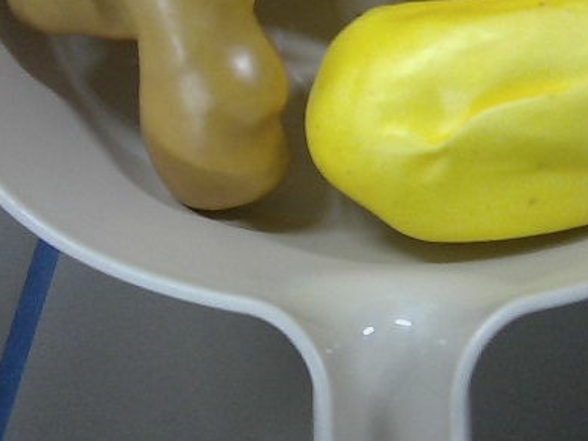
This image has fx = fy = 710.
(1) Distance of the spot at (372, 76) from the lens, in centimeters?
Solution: 15.5 cm
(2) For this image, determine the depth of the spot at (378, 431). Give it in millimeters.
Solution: 135 mm
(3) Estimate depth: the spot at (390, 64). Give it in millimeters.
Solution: 154 mm
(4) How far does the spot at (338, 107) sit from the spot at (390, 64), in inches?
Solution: 0.6 in
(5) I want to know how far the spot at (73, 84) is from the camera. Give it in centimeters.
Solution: 19.3 cm
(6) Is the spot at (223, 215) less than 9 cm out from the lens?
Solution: Nope
